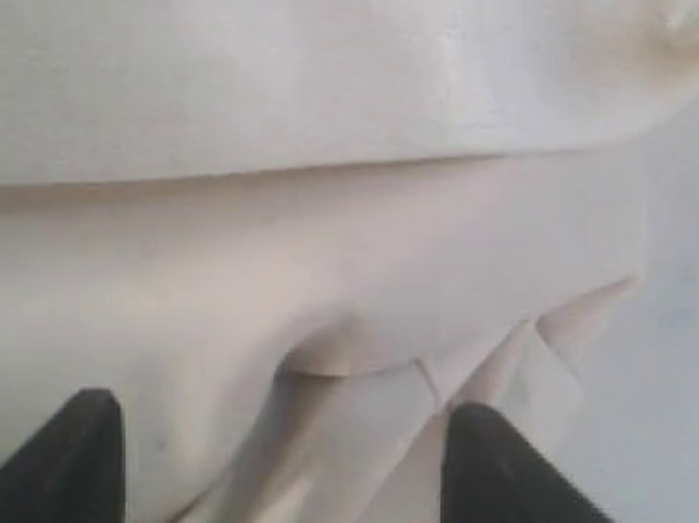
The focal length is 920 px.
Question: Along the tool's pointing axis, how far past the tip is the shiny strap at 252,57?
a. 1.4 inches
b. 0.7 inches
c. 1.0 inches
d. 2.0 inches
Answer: a

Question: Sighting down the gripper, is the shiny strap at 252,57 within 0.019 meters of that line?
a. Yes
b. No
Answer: b

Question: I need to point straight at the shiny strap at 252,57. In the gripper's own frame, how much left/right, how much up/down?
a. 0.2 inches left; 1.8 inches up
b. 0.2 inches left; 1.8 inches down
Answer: a

